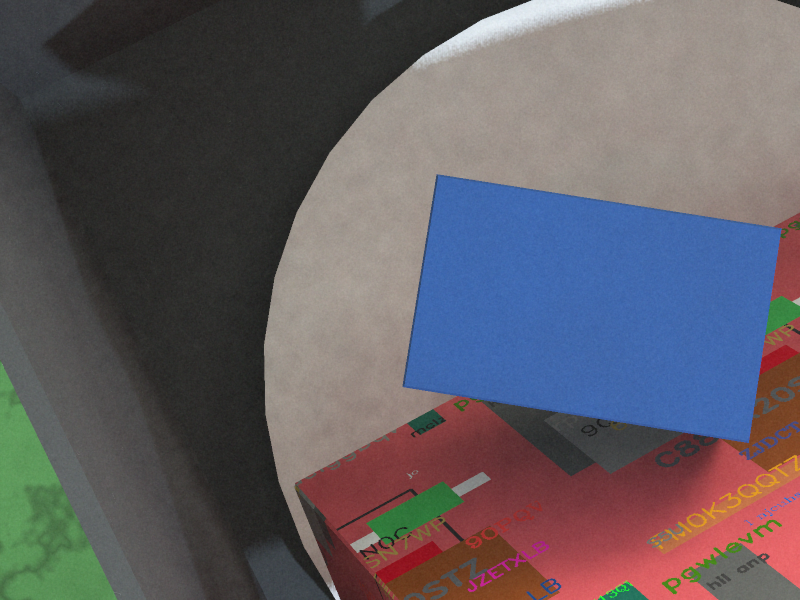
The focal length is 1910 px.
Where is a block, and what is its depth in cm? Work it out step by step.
Pixel: (592, 308)
Edge pixels: (420, 280), (764, 335)
Span in pixels = √((764 − 420)² + (335 − 280)²) = 348 px
Real span ≈ 7.9 cm
Distance = focal length × real span ÷ span in pixels = 1910 × 7.9 ÷ 348 = 43.4 cm
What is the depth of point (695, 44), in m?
0.608
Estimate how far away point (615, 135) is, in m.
0.617
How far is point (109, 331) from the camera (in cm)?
55.5
